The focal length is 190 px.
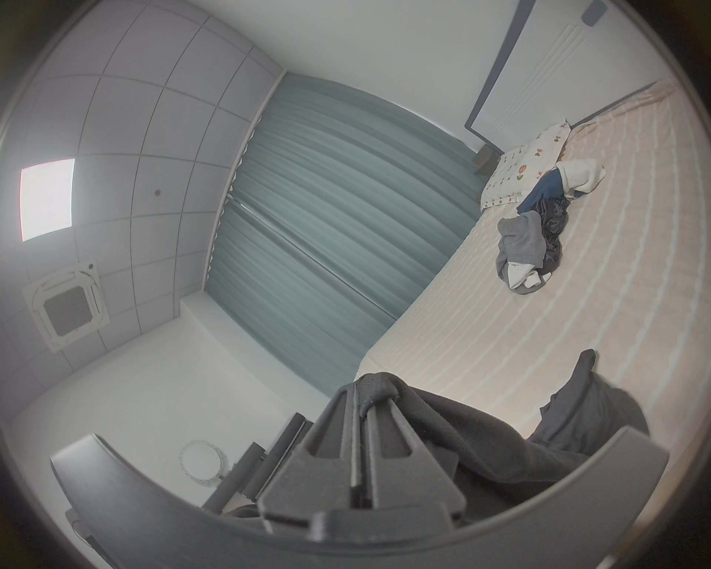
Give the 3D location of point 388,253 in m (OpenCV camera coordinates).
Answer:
(0.312, -0.289, 1.739)

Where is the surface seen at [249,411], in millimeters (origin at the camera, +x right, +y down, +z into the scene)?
(-1440, 1722, 2115)

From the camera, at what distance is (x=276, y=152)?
1.741m

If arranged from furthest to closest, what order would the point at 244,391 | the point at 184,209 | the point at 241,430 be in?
the point at 244,391, the point at 241,430, the point at 184,209

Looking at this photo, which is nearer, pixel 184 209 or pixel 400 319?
pixel 400 319

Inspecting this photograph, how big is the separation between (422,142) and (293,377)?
3180 millimetres

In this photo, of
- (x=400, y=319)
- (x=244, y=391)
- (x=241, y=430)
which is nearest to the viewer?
(x=400, y=319)

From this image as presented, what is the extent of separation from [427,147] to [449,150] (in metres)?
0.193

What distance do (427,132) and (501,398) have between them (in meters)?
1.903

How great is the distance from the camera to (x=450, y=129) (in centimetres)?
119.8

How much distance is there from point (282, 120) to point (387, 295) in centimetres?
220.0

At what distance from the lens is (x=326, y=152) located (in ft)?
5.290

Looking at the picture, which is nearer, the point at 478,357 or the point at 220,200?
the point at 478,357

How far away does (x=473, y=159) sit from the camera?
1.303 m

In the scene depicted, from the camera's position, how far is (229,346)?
7.683 feet

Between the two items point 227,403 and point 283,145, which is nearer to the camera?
point 283,145

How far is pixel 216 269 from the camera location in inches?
98.17

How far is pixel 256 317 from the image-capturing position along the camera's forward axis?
98.15 inches

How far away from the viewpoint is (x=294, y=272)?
2093 millimetres

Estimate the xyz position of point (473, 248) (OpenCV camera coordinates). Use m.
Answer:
(0.677, -0.209, 0.976)

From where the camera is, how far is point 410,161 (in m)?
1.452

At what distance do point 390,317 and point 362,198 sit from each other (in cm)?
119.0

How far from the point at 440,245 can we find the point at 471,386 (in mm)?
1409
